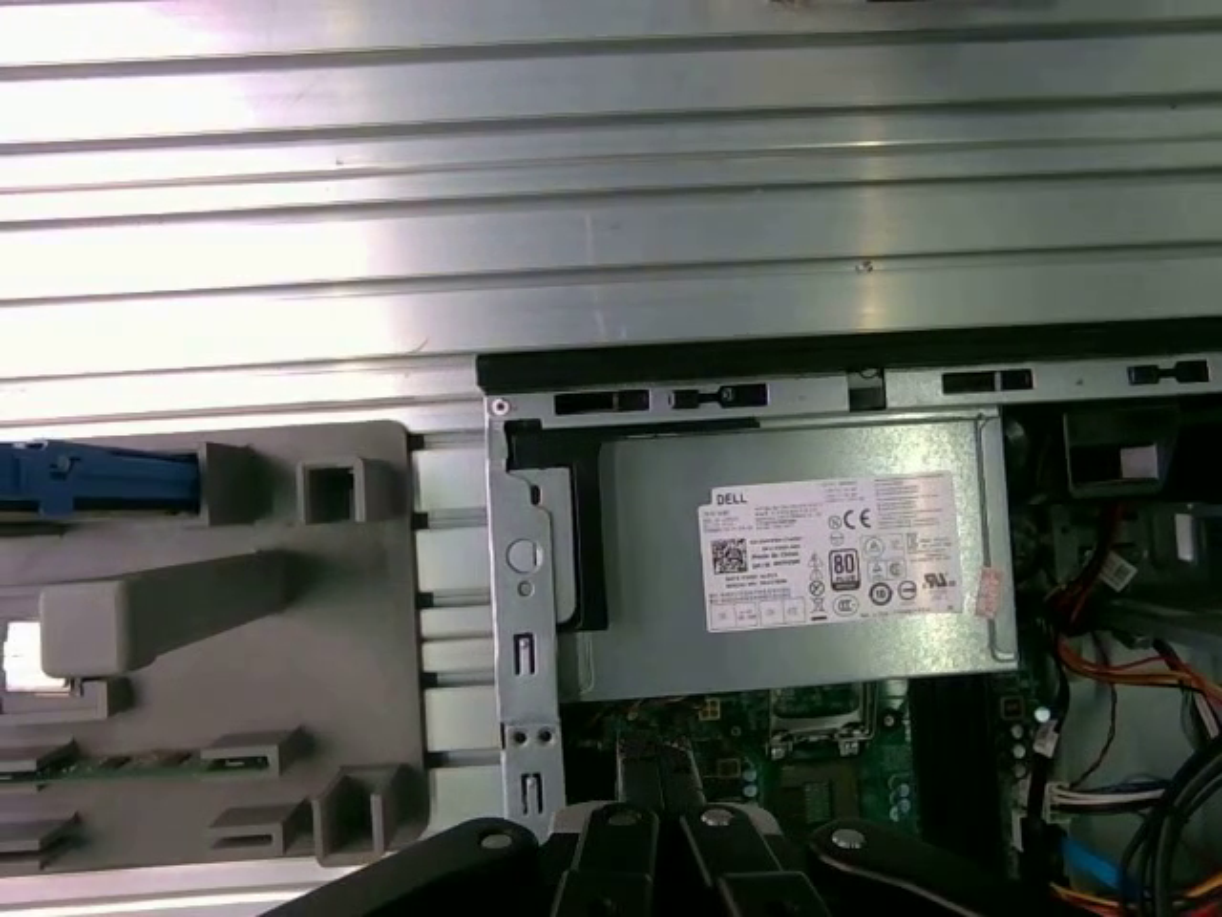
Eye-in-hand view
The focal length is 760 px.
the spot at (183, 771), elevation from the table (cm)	2.7
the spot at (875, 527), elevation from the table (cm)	15.7
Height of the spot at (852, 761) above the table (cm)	2.0
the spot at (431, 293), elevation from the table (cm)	0.0
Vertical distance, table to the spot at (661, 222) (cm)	0.0
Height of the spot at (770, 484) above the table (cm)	15.8
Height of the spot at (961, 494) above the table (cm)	15.8
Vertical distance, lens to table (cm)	37.9
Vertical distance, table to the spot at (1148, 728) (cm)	2.7
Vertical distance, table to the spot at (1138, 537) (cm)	1.5
